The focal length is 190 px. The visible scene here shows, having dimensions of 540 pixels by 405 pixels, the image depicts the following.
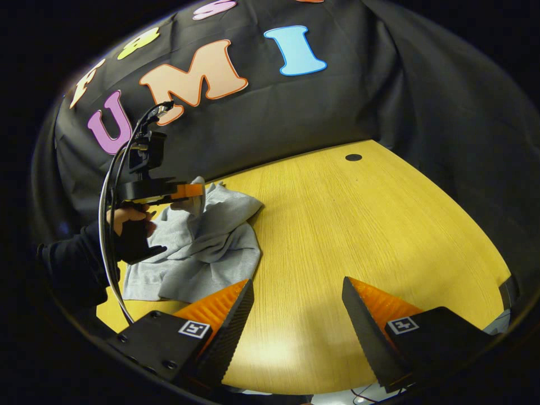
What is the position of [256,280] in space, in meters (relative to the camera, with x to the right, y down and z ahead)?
(-0.028, 0.155, 0.289)

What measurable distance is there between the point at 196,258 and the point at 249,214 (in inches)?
6.63

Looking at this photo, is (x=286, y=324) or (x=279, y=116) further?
(x=279, y=116)

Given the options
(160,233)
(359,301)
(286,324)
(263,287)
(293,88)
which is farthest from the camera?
(293,88)

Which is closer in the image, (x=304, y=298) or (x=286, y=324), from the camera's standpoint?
(x=286, y=324)

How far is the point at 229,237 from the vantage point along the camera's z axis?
36.4 centimetres

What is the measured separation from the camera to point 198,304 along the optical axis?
0.100 meters

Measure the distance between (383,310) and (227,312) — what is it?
98mm

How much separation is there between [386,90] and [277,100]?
0.444 metres

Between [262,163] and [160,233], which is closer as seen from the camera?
[160,233]

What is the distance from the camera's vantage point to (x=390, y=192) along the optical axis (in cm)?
34.1

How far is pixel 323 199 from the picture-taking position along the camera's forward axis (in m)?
0.409

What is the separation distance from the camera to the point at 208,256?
34.3cm

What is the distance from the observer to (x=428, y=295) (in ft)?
0.460

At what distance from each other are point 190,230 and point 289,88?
58.8 cm

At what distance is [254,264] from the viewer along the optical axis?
31.1 cm

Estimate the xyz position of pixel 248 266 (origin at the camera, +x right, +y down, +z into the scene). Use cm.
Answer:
(-4.1, 13.1, 30.7)

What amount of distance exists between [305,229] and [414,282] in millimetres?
235

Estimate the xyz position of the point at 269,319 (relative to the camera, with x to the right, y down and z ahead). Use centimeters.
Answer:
(-0.8, 19.9, 22.0)

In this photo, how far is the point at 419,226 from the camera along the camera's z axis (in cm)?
23.9

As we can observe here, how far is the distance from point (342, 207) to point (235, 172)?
0.507 m

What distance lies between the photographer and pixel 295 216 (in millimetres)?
398

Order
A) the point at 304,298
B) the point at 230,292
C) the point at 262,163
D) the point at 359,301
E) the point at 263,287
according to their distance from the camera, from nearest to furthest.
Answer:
the point at 359,301 → the point at 230,292 → the point at 304,298 → the point at 263,287 → the point at 262,163
